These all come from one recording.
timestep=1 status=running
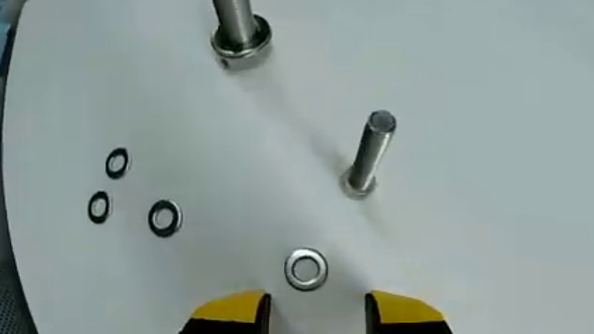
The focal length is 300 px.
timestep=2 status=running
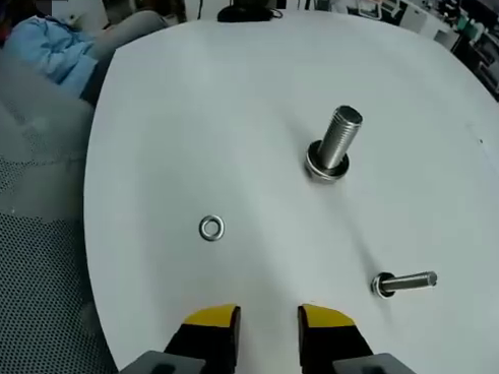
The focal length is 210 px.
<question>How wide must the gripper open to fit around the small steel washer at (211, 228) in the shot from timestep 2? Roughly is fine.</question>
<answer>2 centimetres</answer>
